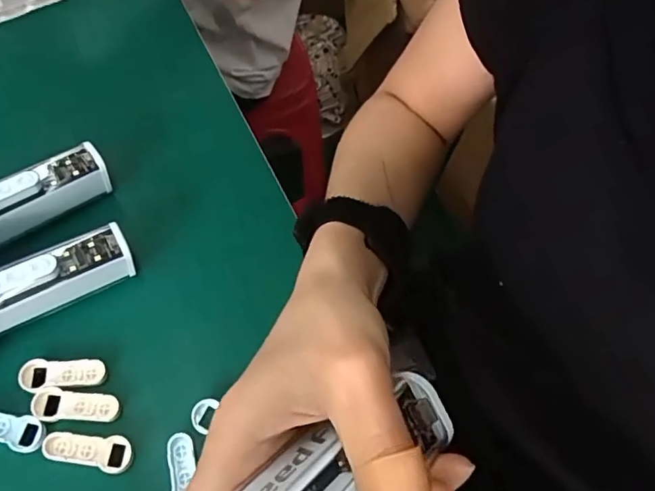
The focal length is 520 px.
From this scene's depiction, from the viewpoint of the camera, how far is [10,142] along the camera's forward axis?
1.805 feet

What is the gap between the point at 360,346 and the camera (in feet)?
0.554

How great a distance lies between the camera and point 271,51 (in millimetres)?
718

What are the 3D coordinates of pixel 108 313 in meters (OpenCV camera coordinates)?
(-0.145, 0.045, 0.332)

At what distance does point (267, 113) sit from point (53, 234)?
0.558 meters

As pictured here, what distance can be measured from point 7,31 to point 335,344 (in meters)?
0.487

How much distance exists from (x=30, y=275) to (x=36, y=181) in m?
0.073

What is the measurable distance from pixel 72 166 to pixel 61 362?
0.135 meters

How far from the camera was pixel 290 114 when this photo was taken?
2.899ft

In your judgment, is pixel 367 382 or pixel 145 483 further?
pixel 145 483

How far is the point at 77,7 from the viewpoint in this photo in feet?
1.611

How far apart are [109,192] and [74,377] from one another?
0.139 m

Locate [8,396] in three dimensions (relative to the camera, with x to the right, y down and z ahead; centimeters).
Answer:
(-19.2, 9.1, 29.8)

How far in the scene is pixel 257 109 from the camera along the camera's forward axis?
2.737ft

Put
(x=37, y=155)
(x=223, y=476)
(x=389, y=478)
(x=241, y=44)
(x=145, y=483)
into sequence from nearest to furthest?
(x=389, y=478) → (x=223, y=476) → (x=145, y=483) → (x=37, y=155) → (x=241, y=44)

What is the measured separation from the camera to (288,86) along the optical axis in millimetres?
847

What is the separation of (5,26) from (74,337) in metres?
0.337

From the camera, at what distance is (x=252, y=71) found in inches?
28.04

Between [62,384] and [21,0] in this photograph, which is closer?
[62,384]

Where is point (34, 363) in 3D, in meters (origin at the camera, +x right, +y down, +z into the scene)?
(-0.182, 0.073, 0.308)

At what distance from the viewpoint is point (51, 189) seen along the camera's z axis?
338 millimetres

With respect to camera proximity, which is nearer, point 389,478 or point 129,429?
point 389,478

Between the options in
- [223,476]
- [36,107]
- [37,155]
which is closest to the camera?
[223,476]
